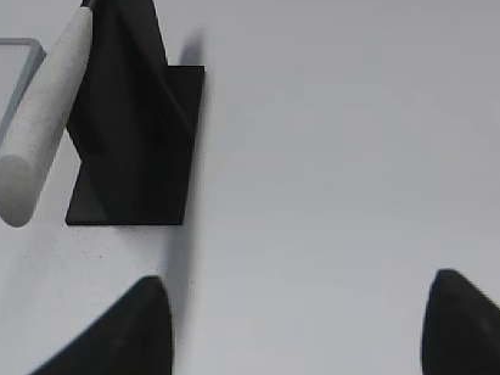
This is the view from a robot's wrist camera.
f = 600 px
Query: If I wanted my jaws lined up with the stand near 134,111, how far would I slide sideways in cm?
Result: 10.2 centimeters to the left
Query: Say the depth of the stand near 134,111. Use cm.
Result: 38.5 centimeters
